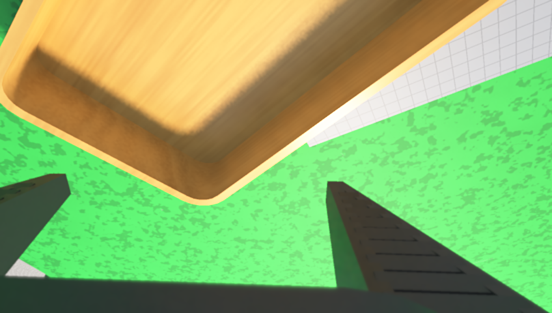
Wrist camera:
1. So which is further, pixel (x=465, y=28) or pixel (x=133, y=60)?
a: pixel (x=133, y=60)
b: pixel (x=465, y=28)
a: pixel (x=133, y=60)
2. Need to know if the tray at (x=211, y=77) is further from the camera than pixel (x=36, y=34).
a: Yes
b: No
a: Yes
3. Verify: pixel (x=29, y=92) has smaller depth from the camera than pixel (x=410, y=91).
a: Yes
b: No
a: Yes
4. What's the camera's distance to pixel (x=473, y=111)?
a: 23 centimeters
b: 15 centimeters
a: 23 centimeters
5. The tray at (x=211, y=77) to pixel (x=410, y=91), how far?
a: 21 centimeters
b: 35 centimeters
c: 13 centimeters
c: 13 centimeters
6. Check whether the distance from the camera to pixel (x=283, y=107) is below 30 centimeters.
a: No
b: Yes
b: Yes
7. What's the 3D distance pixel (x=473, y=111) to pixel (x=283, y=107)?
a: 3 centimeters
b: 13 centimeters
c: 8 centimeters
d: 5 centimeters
b: 13 centimeters
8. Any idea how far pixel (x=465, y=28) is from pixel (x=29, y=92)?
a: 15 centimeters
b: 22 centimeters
b: 22 centimeters
